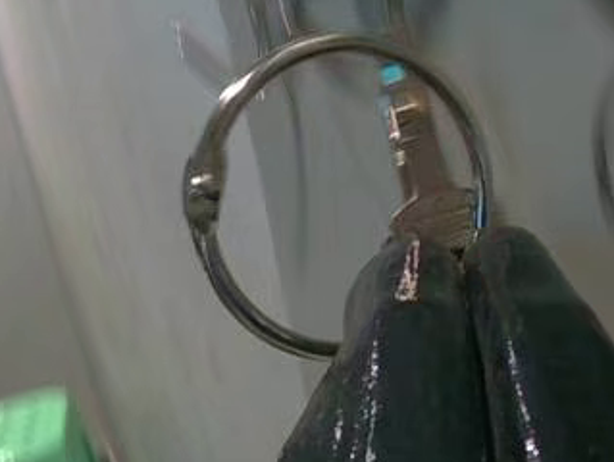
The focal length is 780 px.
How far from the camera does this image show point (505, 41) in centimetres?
10.2

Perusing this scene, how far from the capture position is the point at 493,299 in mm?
75

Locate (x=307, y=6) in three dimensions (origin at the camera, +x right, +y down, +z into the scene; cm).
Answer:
(0.0, -4.5, 15.5)

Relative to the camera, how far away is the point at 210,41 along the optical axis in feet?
0.719

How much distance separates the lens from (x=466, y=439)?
63 mm

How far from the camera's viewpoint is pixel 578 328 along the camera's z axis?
0.224ft

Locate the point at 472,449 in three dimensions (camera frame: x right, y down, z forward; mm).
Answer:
(13, 18, 62)

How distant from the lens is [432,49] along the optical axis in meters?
0.118

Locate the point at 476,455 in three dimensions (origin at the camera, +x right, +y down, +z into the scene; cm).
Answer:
(1.4, 1.8, 6.2)

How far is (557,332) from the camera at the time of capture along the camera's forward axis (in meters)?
0.068

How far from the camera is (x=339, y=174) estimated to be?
0.163 metres

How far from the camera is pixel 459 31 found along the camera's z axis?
0.363 ft
